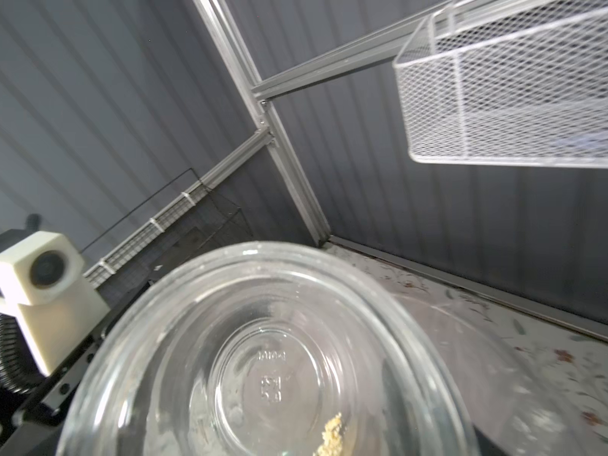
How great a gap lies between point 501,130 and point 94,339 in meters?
0.368

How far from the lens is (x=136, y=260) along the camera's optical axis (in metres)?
0.524

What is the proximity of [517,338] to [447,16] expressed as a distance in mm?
467

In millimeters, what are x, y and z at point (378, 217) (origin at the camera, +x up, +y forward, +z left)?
(25, 657, -177)

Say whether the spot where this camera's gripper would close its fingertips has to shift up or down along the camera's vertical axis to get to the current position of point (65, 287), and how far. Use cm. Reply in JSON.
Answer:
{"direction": "up", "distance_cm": 1.8}

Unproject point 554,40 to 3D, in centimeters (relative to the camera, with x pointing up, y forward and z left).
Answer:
(13.0, 21.4, -18.4)

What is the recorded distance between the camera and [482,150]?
0.270 metres

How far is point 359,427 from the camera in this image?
6.9cm

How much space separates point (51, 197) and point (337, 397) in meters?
0.593

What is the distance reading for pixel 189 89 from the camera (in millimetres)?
538

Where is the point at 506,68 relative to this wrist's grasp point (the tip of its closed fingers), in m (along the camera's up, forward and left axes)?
(0.175, 0.144, -0.181)

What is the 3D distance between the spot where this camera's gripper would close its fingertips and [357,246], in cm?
71.0

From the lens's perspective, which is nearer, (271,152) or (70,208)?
(70,208)

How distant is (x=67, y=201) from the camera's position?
43.0 cm

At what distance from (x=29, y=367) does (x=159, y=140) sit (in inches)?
19.15

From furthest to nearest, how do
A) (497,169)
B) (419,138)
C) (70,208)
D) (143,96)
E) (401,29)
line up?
(143,96)
(70,208)
(497,169)
(401,29)
(419,138)

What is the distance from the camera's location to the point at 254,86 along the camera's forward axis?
608mm

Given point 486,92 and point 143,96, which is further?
point 143,96

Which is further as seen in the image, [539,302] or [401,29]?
[539,302]

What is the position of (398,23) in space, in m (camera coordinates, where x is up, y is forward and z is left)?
(0.250, 0.350, -0.120)

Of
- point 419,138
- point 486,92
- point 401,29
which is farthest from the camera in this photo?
point 401,29

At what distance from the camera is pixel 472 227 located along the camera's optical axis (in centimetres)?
49.6

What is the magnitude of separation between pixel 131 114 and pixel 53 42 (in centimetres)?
15.0

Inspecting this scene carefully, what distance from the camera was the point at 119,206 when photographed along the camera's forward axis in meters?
0.488

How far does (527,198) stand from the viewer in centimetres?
40.5

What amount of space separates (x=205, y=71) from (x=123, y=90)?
180mm

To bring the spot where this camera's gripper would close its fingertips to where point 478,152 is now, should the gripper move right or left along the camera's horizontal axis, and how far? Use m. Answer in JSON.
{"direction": "right", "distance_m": 0.179}
